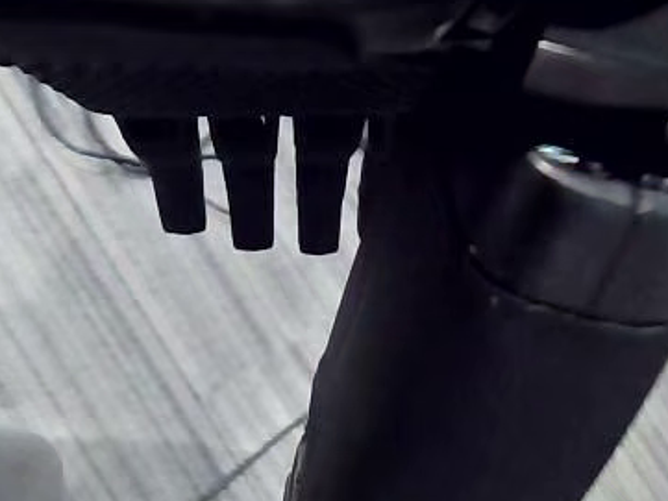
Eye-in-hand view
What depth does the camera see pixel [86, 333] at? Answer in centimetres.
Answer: around 59.5 centimetres
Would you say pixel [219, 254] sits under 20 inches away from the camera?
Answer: no
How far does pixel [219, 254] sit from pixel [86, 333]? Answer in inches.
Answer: around 6.7 inches
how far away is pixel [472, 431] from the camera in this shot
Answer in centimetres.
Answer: around 6.1 centimetres
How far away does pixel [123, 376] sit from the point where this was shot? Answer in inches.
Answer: around 23.3 inches
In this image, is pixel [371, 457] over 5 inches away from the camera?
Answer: no
